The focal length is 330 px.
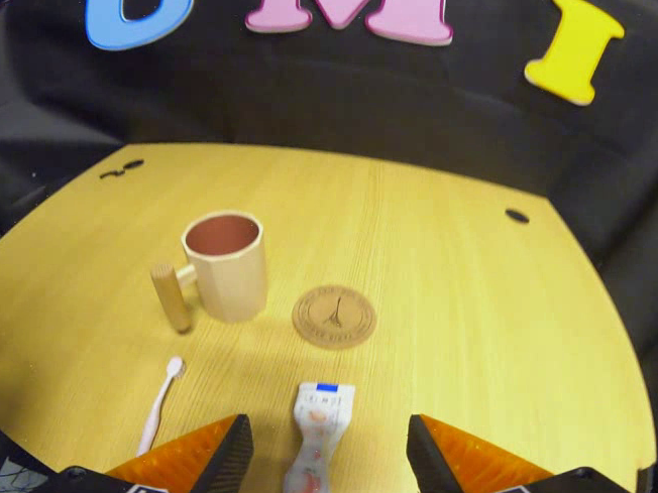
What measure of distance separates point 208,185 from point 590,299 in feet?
2.243

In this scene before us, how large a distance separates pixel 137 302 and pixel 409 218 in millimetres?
414

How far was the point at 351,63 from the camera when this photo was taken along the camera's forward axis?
0.518 metres

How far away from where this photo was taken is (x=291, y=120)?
0.641 meters

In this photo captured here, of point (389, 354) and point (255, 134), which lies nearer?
point (389, 354)

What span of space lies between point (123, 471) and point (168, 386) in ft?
0.670

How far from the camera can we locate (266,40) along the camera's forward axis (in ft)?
1.618

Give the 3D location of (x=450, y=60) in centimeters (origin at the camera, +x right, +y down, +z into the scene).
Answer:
(22.1, -39.3, 47.5)

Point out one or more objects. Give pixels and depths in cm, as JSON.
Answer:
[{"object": "wooden table", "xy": [461, 333], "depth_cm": 32.2}, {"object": "white toothpaste tube", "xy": [314, 455], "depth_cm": 18.8}, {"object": "round brown coaster", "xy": [334, 316], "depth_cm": 33.4}, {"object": "beige cup", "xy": [225, 264], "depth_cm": 26.4}, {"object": "white toothbrush", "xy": [160, 402], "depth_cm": 22.7}]

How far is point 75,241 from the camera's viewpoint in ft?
1.375

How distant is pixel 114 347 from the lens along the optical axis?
274 millimetres

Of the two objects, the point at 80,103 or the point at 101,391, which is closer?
the point at 101,391

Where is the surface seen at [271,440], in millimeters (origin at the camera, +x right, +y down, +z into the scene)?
(-46, 176, 216)

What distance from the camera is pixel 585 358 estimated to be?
28.9 cm

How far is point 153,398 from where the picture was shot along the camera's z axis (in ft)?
0.766

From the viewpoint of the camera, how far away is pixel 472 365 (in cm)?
28.7

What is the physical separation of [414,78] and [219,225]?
0.479m
